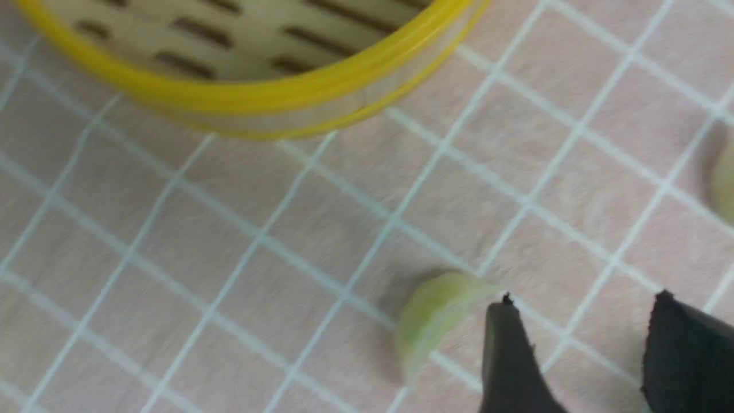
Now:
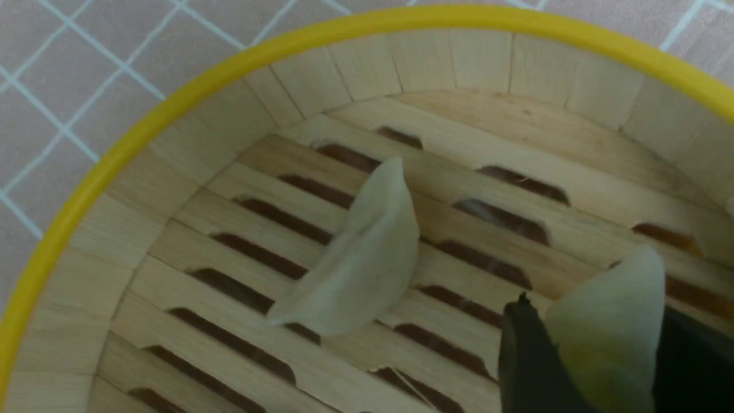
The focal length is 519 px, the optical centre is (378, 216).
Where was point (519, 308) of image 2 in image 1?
on the gripper
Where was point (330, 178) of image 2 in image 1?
out of view
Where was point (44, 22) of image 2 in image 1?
out of view
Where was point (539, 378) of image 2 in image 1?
on the gripper
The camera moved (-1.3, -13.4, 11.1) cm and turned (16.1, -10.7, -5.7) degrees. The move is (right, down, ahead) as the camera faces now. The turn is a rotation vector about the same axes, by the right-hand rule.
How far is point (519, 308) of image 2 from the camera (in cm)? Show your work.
In image 1: it moves with the camera, so can't triangulate
Depth ≈ 10.6 cm
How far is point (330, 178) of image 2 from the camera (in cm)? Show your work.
In image 1: out of view, so can't triangulate
Depth ≈ 19.7 cm
